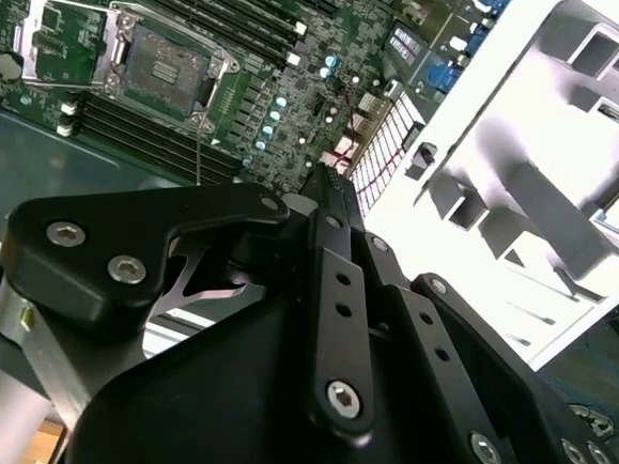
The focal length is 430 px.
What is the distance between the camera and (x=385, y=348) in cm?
9.3

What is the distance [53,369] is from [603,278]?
0.30m

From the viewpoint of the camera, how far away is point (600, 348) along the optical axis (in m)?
1.70

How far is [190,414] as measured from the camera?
61 mm

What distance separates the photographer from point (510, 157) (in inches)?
14.82

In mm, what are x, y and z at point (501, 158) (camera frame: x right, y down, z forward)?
(171, -65, 377)

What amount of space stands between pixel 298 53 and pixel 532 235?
0.25 metres

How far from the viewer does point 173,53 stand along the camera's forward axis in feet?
1.04

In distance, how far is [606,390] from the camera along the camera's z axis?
1846 millimetres

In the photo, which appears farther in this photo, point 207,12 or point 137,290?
point 207,12

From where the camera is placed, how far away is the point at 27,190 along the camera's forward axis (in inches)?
11.42

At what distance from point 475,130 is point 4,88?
0.40 metres

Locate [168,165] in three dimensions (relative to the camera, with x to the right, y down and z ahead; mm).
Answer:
(-124, -59, 368)

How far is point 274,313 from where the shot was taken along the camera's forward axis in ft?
0.29

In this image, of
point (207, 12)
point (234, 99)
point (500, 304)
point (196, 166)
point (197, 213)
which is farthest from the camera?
point (500, 304)

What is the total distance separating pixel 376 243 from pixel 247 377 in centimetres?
7.5

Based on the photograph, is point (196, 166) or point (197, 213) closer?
point (197, 213)

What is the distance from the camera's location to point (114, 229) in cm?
8.1

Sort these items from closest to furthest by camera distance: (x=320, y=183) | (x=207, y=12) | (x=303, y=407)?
1. (x=303, y=407)
2. (x=320, y=183)
3. (x=207, y=12)

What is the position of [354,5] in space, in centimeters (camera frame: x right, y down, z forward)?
(3.2, -16.3, 30.0)

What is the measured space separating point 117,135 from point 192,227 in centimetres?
30.5

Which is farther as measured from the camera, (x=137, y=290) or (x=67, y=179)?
(x=67, y=179)

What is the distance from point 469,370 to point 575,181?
0.36 m
